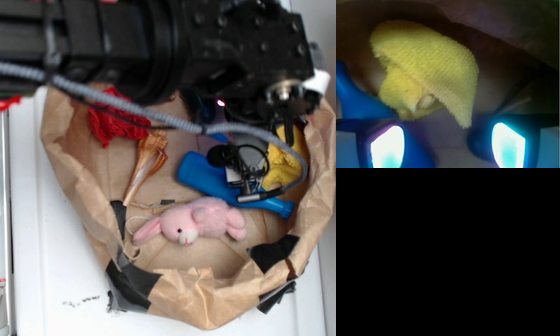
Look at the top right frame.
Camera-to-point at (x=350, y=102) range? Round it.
That's 3 inches.

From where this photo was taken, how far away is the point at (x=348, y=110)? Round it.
The depth is 3 inches.

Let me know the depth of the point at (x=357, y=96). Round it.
About 3 inches.

